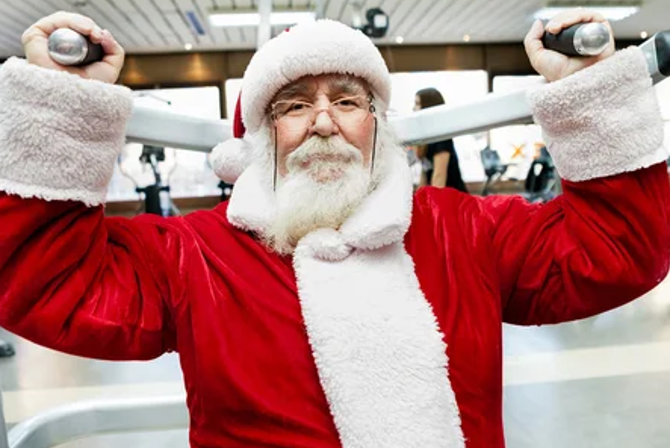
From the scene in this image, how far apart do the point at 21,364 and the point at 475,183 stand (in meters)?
8.29

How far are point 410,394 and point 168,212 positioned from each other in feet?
21.9

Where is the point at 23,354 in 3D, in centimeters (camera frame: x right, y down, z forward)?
(-172, 72, 341)

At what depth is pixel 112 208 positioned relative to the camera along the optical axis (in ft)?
32.1

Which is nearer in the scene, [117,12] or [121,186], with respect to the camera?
[117,12]

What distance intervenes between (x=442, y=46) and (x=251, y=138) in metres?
9.53

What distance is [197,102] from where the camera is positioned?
32.6ft

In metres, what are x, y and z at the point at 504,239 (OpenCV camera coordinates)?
(0.27, 0.03, 0.97)

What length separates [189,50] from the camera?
9739 millimetres

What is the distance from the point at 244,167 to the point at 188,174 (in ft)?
30.0

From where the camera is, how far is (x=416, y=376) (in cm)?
84

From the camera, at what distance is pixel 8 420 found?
250 centimetres

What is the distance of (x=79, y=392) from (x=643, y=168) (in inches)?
104

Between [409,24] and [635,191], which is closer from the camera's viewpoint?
[635,191]

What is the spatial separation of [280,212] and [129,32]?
8.10 metres

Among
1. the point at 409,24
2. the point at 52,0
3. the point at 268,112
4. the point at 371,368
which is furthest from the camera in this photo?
the point at 409,24

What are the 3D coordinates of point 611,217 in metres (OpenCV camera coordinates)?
(0.40, -0.01, 0.87)

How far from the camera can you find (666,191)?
87 centimetres

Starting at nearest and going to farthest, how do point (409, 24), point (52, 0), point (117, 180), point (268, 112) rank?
point (268, 112), point (52, 0), point (409, 24), point (117, 180)

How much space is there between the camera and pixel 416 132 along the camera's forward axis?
1305 millimetres

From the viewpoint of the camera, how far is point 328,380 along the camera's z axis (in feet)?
2.75

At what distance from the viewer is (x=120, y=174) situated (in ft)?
33.3

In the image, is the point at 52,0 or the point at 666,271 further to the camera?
the point at 52,0
